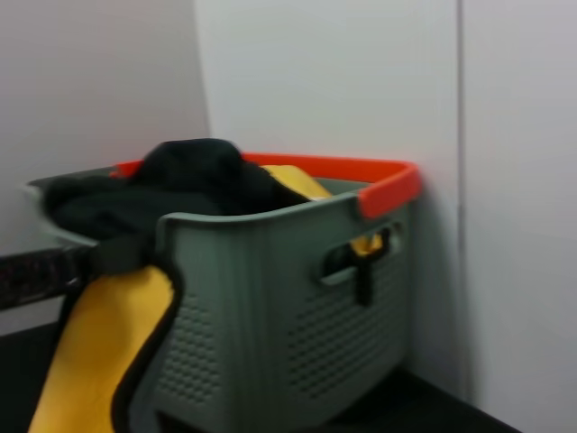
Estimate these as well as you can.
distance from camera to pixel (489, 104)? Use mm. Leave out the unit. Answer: 467
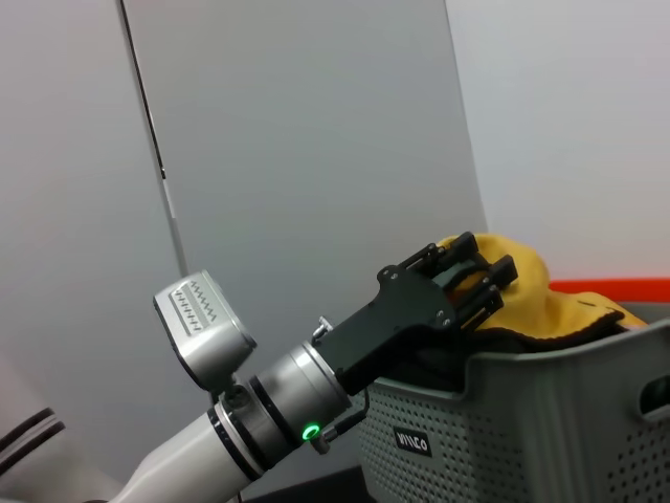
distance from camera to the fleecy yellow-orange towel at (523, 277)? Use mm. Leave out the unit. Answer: 526
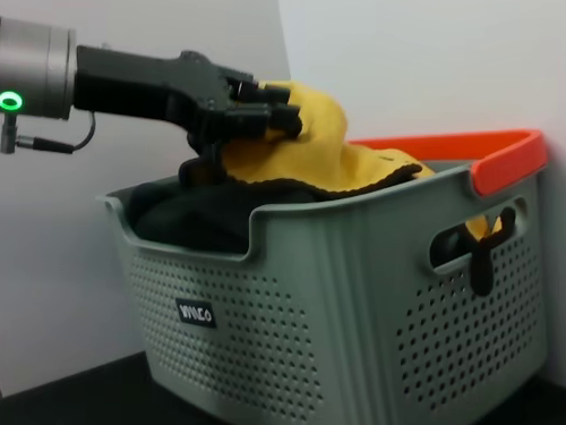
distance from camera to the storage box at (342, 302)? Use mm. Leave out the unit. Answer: 427
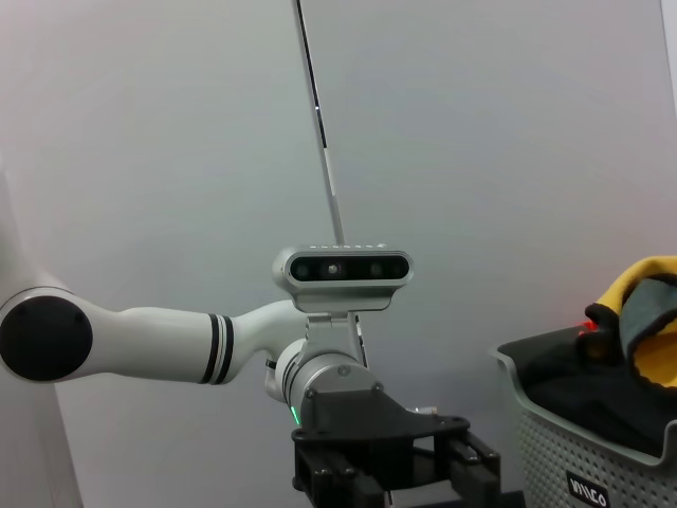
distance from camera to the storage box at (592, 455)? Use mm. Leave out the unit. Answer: 485
